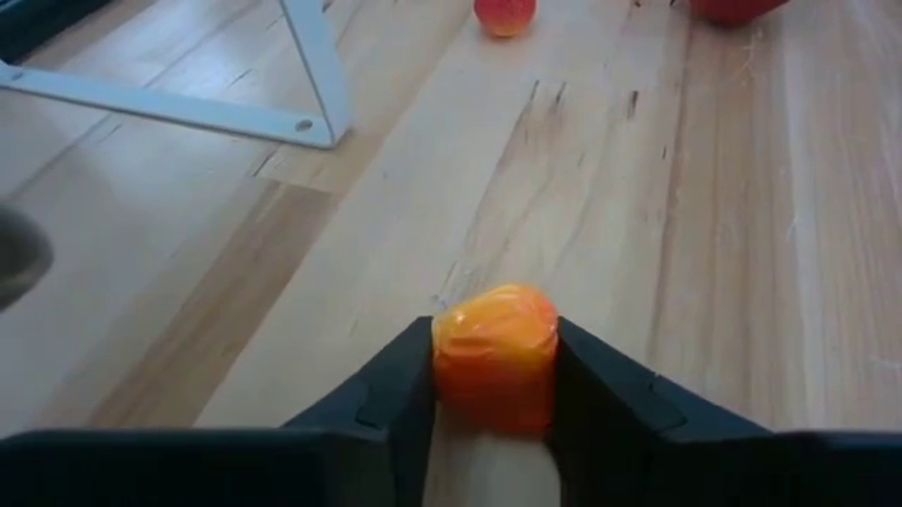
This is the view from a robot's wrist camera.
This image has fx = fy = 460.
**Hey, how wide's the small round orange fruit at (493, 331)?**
0.023 m

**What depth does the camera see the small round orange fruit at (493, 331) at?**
0.083 m

